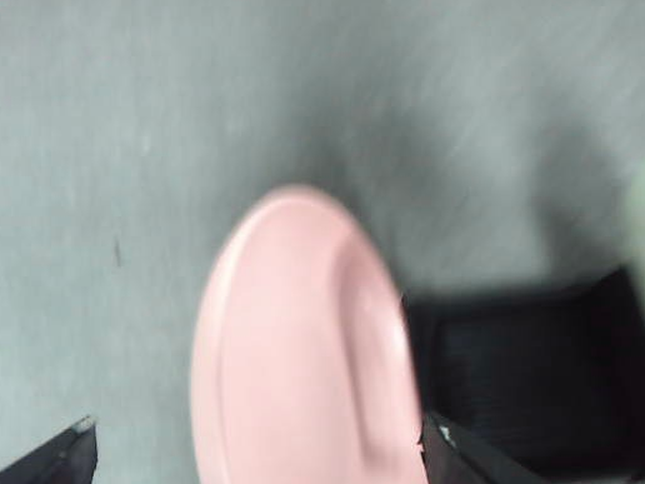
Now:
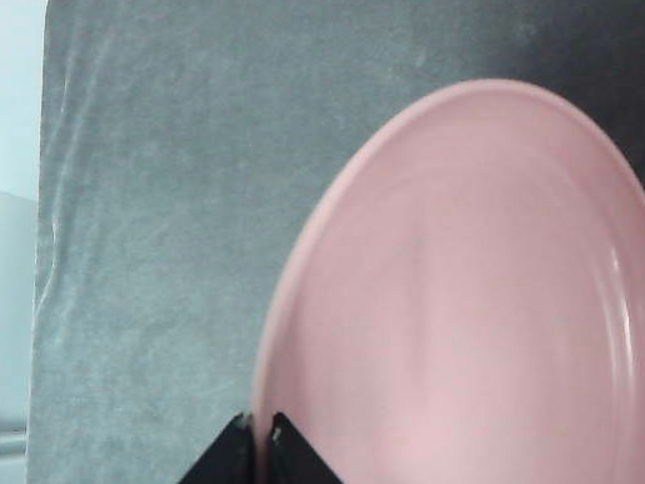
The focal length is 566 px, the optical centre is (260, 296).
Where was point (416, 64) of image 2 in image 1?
[144, 145]
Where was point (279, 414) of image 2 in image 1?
on the gripper
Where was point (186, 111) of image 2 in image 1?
out of view
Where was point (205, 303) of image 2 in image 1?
out of view
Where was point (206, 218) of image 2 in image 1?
out of view
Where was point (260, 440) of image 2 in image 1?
on the gripper
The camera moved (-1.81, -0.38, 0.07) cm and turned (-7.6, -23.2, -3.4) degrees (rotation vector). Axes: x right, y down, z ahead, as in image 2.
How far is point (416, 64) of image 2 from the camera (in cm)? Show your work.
In image 1: (144, 145)
Lens distortion: small
Corrected for the turn = (144, 145) rotated by (7.6, 23.2, 3.4) degrees = (389, 60)
Disparity in x = 389 - 416 = -27 px
Pixels from centre = 389 - 260 = 129 px
Depth = (focal length · move right - pixels from centre · move ahead) / disparity = (566 · (-1.81) - 129 · 0.07) / (-27) = (-1024.46 - 9.03) / (-27) = -1033.49 / (-27) = 38.3 cm
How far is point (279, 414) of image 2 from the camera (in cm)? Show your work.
In image 1: it moves with the camera, so can't triangulate
Depth ≈ 12.1 cm
